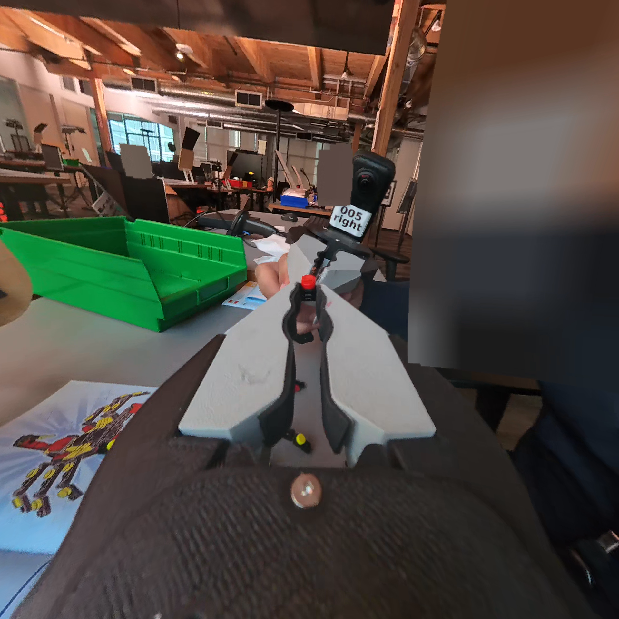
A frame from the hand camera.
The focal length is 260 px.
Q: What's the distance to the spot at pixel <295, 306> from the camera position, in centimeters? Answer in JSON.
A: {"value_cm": 11.7}
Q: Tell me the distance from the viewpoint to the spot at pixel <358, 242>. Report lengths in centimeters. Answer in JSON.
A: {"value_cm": 28.3}
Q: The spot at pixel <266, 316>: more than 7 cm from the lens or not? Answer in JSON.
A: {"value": true}
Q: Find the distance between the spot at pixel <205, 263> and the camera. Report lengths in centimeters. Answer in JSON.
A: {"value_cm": 51.1}
